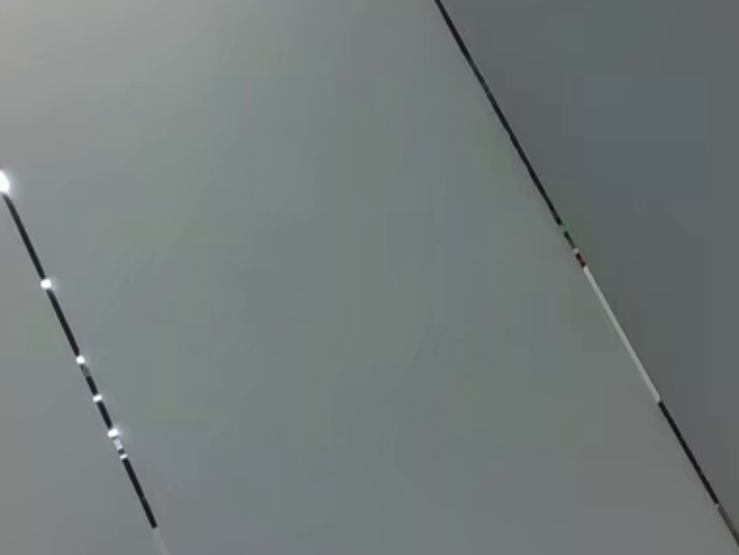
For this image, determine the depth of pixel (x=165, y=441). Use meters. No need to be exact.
0.84 meters.
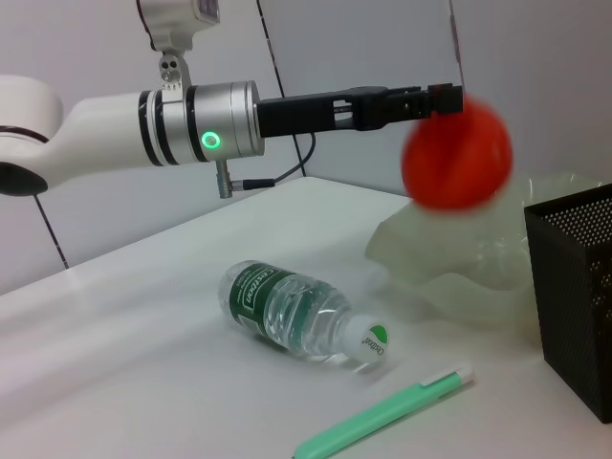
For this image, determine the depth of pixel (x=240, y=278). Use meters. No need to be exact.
0.50 meters.
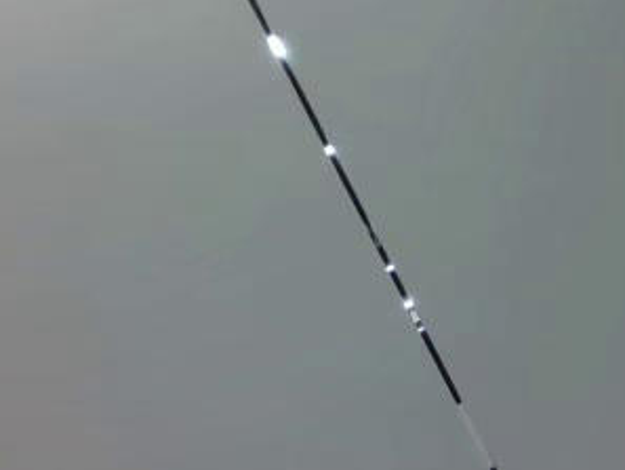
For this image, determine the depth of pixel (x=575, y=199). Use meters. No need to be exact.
0.84 meters.
